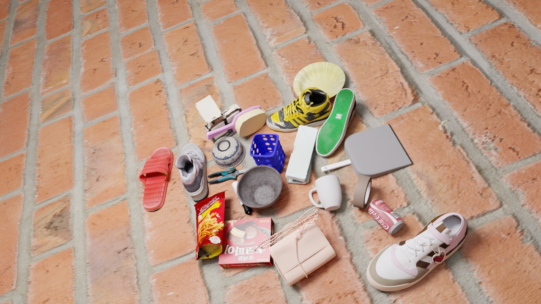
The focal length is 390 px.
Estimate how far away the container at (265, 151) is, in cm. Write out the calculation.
Edge pixels: (277, 134), (277, 171)
Actual span across the line of sight ≈ 11.8 cm
Apparent span = 171 − 134 = 37 px
Distance = focal length × actual span ÷ apparent span = 390 × 11.8 ÷ 37 = 124.4 cm
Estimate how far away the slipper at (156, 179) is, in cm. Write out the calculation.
Edge pixels: (161, 147), (146, 210)
Actual span across the line of sight ≈ 22.7 cm
Apparent span = √((161 − 146)² + (210 − 147)²) = 65 px
Distance = focal length × actual span ÷ apparent span = 390 × 22.7 ÷ 65 = 136.2 cm
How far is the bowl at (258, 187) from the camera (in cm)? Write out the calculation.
Edge pixels: (235, 185), (282, 185)
Actual span across the line of sight ≈ 14.5 cm
Apparent span = 282 − 235 = 47 px
Distance = focal length × actual span ÷ apparent span = 390 × 14.5 ÷ 47 = 120.3 cm
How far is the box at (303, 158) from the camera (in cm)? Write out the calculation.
Edge pixels: (306, 126), (296, 184)
Actual span across the line of sight ≈ 19.0 cm
Apparent span = √((306 − 296)² + (184 − 126)²) = 59 px
Distance = focal length × actual span ÷ apparent span = 390 × 19.0 ÷ 59 = 125.6 cm
